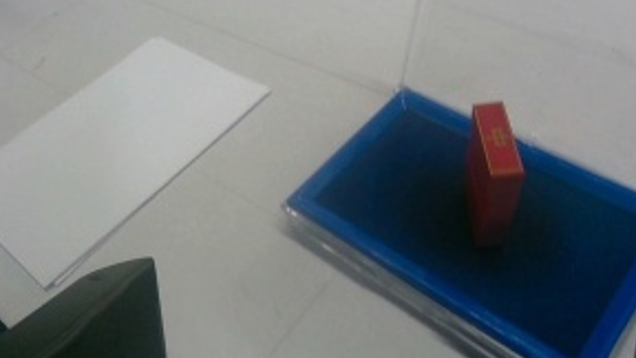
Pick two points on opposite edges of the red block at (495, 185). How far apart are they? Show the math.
Real size ≈ 5.0 cm
Endpoints: (495, 102), (495, 244)
Size in pixels = 244 - 102 = 142 px
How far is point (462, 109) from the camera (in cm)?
24.3
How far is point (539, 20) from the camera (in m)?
0.27
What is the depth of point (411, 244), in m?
0.19
